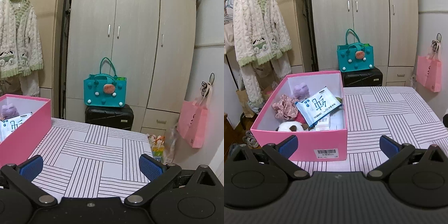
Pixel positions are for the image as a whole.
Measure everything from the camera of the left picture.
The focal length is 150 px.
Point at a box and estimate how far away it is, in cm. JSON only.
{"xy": [22, 135], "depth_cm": 33.1}
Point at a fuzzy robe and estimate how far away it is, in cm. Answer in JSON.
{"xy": [11, 43], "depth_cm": 83.1}
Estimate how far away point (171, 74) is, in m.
1.035
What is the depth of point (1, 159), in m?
0.256
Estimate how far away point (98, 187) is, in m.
0.317
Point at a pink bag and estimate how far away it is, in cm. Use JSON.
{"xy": [193, 123], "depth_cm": 81.3}
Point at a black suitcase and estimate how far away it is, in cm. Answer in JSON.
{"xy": [109, 116], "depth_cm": 102.8}
